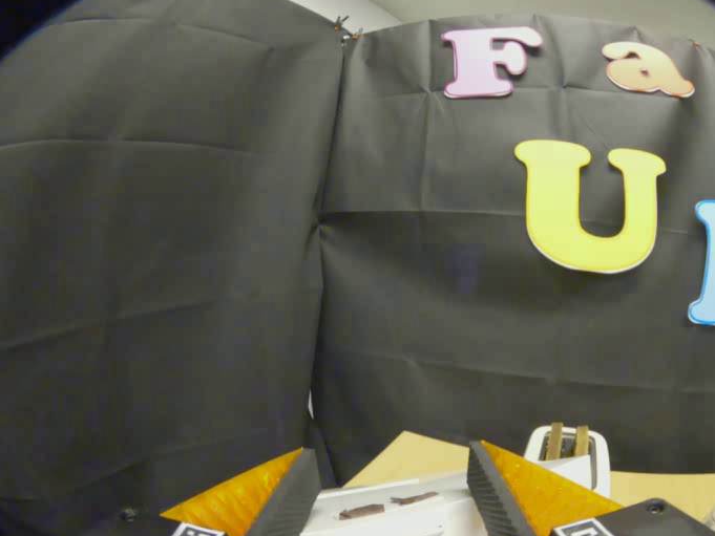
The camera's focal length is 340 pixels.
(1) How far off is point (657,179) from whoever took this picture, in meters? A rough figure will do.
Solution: 0.47 m or so.
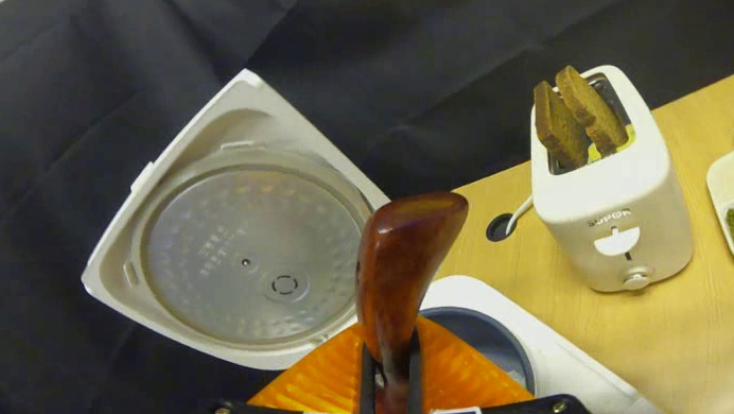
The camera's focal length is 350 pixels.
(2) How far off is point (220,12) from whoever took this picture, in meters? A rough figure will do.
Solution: 0.69 m or so.
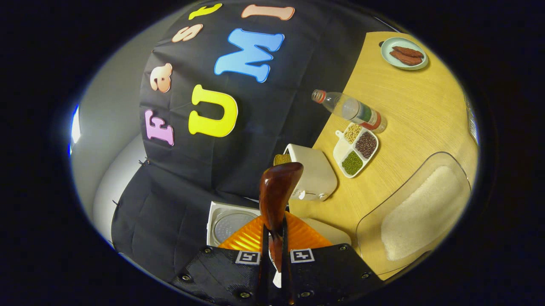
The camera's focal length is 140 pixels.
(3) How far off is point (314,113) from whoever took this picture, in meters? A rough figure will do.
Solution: 0.72 m or so.
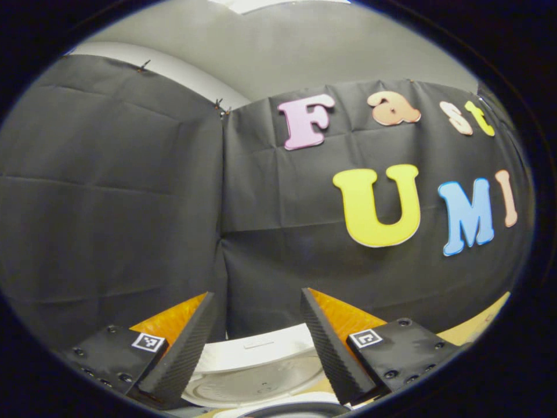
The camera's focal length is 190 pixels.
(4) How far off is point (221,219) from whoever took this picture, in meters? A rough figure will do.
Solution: 0.86 m or so.
